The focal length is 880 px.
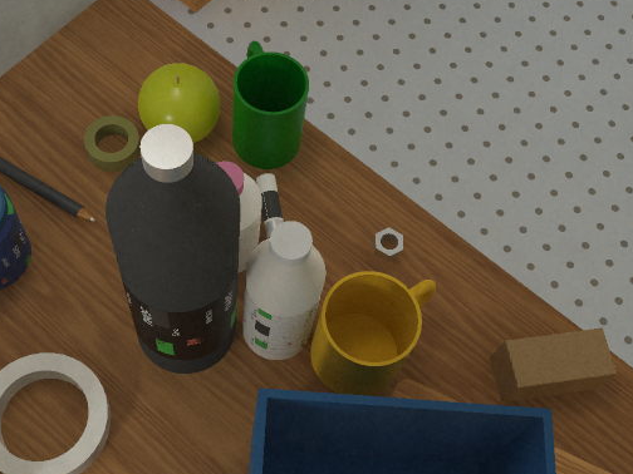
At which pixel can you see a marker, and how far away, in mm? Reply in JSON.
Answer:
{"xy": [37, 186], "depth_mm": 815}

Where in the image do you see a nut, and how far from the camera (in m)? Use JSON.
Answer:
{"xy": [392, 237], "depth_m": 0.834}

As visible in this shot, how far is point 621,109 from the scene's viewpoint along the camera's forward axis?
5.725ft

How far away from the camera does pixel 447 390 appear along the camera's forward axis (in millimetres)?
783

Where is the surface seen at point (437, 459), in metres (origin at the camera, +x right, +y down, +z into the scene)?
(0.102, 0.188, 0.745)

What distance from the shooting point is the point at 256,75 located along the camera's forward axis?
2.708 ft

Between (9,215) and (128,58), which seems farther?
(128,58)

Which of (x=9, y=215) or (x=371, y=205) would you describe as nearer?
(x=9, y=215)

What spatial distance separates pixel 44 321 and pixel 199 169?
0.316 meters

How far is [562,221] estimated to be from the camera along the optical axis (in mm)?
1626

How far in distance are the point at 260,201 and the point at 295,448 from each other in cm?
20.8

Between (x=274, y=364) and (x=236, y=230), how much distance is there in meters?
0.235

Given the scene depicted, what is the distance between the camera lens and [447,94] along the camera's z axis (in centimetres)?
172.1

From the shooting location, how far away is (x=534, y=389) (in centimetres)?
75.5

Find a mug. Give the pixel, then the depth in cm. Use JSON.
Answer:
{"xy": [367, 331], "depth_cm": 79.5}

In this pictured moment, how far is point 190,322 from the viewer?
64.9 cm

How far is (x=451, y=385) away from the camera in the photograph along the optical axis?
2.577ft

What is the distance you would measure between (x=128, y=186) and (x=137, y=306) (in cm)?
13.5

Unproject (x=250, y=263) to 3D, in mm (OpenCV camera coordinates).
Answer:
(-50, 20, 668)
